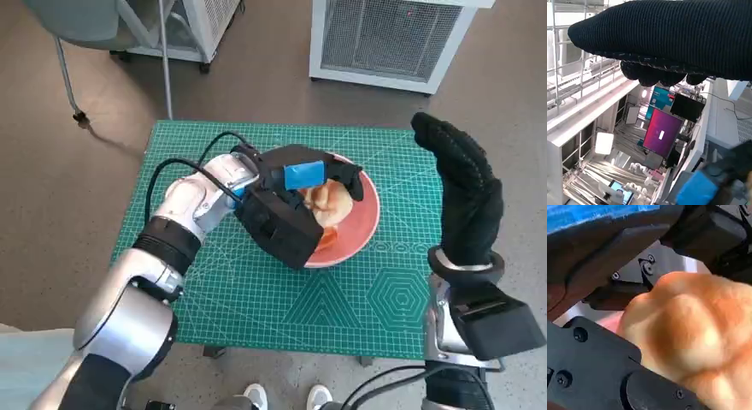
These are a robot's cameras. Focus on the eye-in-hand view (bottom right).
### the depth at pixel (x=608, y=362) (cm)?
Roughly 7.5 centimeters from the viewpoint.

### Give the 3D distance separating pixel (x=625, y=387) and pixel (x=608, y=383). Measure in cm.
Best guess: 0.5 centimeters.

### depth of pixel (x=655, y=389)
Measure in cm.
It's 8.1 centimeters away.

